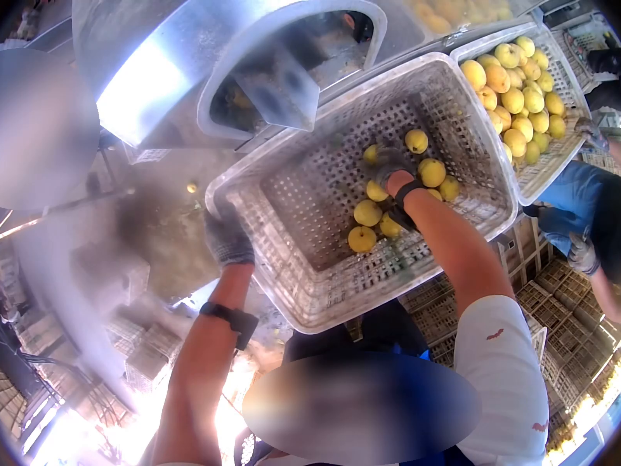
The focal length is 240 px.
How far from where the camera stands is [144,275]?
1751 mm

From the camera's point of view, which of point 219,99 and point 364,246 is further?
point 364,246

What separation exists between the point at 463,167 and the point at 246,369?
2.138 m

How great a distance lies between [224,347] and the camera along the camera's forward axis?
30.8 cm

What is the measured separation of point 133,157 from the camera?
1.236 metres

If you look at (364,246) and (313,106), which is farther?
(364,246)

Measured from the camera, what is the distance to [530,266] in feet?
4.393

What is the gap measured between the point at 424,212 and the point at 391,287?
0.158 metres

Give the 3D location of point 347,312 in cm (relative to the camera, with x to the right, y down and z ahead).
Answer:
(7.4, 15.9, 45.5)

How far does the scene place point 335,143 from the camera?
0.610 meters

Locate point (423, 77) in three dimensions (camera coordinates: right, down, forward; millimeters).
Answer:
(244, -331, 387)

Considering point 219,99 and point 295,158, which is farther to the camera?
point 295,158

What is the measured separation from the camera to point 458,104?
0.355 metres

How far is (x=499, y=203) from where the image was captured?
401mm

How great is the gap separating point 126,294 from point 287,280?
7.134ft

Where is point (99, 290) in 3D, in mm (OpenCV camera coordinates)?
(-2208, 611, 1700)

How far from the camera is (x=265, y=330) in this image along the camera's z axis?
176.0 centimetres

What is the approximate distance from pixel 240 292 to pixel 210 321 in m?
0.076

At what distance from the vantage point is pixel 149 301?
6.006ft

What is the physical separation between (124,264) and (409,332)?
7.521 feet

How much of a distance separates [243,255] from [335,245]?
1.192 feet
